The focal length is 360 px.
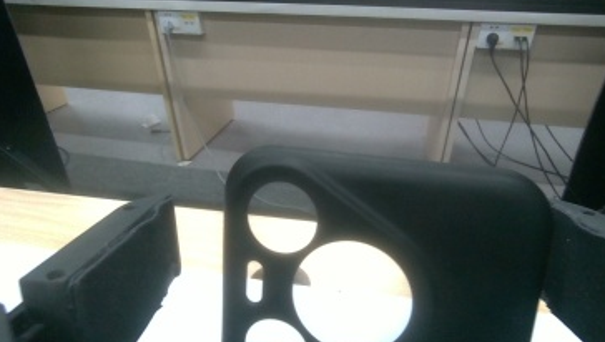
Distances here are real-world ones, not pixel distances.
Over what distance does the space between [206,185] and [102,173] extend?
51.5cm

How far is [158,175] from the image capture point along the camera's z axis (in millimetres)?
1674

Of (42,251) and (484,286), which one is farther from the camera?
(42,251)

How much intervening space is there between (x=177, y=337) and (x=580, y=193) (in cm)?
123.4

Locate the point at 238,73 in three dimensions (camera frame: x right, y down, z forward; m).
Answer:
(-0.261, -0.398, 1.504)

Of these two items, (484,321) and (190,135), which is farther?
(190,135)

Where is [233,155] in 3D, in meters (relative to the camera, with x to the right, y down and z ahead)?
(-0.345, -0.078, 1.836)

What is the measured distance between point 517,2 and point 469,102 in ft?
1.94

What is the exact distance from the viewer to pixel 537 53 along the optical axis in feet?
3.91

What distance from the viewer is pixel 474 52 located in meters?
1.26

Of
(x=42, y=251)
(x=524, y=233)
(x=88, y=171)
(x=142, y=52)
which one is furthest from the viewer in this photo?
(x=88, y=171)

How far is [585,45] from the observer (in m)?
1.14

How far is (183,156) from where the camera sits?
1.74 m

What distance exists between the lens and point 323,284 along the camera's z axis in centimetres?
26.1

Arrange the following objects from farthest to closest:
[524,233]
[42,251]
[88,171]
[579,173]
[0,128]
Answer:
[88,171], [0,128], [579,173], [42,251], [524,233]

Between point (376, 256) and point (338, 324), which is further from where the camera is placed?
point (376, 256)

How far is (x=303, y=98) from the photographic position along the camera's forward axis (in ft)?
4.98

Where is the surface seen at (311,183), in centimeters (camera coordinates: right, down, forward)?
(0.2, 0.3, 8.3)

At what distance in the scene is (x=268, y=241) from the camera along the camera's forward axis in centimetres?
30.5

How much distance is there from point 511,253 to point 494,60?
1.38 metres

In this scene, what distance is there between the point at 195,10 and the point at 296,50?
0.40 meters

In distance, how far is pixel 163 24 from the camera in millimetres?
1429
